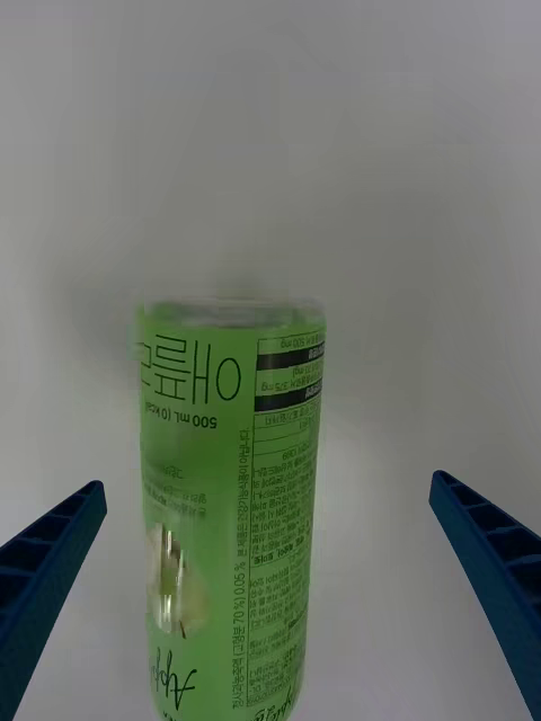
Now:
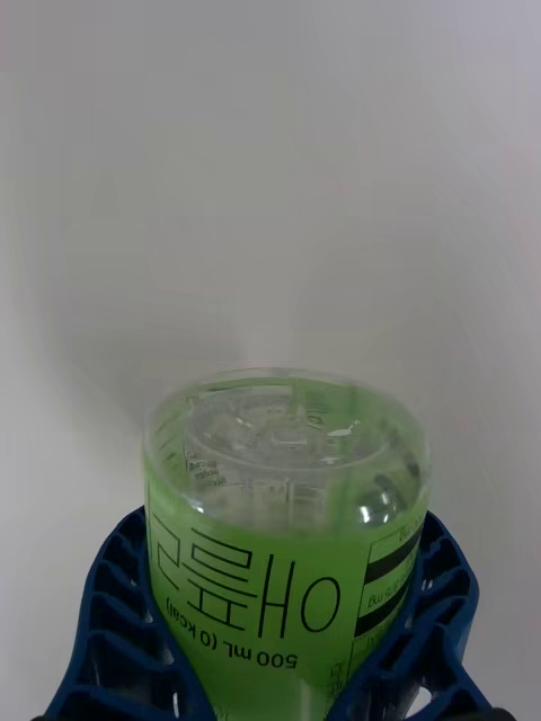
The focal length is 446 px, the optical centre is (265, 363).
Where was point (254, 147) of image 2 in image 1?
[234, 137]
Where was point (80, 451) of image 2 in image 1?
[98, 387]
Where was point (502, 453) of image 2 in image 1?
[454, 393]
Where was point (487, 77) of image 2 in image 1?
[419, 75]
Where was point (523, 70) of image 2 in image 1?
[448, 68]
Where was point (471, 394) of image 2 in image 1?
[423, 340]
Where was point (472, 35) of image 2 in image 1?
[405, 43]
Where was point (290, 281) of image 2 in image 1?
[265, 243]
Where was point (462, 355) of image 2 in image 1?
[413, 305]
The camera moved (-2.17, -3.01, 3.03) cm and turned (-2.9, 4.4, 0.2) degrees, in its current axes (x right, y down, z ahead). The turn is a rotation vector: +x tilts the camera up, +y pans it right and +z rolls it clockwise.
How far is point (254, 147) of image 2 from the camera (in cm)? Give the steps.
Same point in image 1: (234, 137)
Lens distortion: small
Without the rotation = (234, 137) rotated by (2.9, -4.4, -0.2) degrees = (197, 106)
Parallax in x = 197 − 254 = -57 px
Pixels from centre = 197 − 265 = -68 px
Depth = (focal length × move right − pixels from centre × move ahead) ÷ parallax = (446 × (-2.17) − (-68) × 3.03) ÷ (-57) = (-967.82 − (-206.04)) ÷ (-57) = -761.78 ÷ (-57) = 13.4 cm
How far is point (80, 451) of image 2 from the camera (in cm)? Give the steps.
Same point in image 1: (98, 387)
Lens distortion: small
Without the rotation = (98, 387) rotated by (2.9, -4.4, -0.2) degrees = (58, 365)
Parallax in y = 365 − 451 = -86 px
Pixels from centre = 365 − 363 = 2 px
Depth = (focal length × move down − pixels from centre × move ahead) ÷ parallax = (446 × (-3.01) − 2 × 3.03) ÷ (-86) = (-1342.46 − 6.06) ÷ (-86) = -1348.52 ÷ (-86) = 15.7 cm
